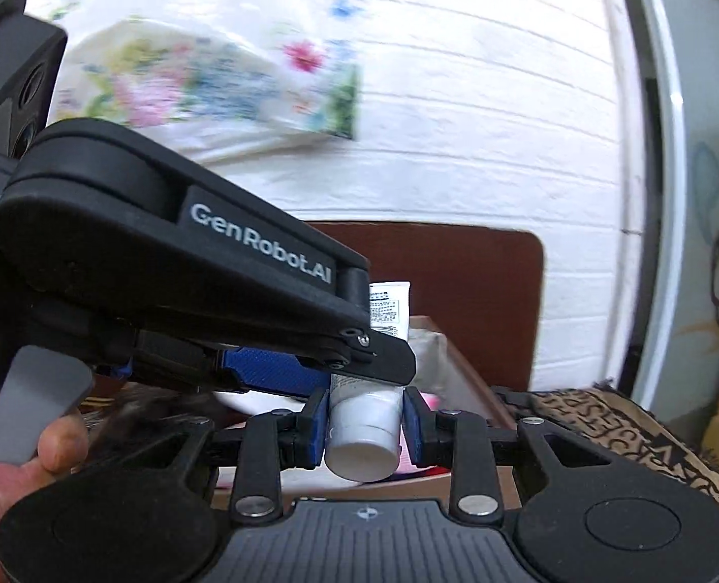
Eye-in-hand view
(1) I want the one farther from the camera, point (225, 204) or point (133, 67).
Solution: Point (133, 67)
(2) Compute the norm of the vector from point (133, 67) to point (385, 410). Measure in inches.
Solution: 18.2 inches
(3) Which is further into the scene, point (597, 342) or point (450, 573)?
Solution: Point (597, 342)
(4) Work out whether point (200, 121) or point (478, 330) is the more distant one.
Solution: Point (478, 330)
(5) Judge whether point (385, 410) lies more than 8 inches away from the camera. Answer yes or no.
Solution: No
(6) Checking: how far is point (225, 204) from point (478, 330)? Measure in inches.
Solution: 17.4 inches
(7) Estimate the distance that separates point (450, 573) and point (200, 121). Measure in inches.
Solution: 18.0 inches
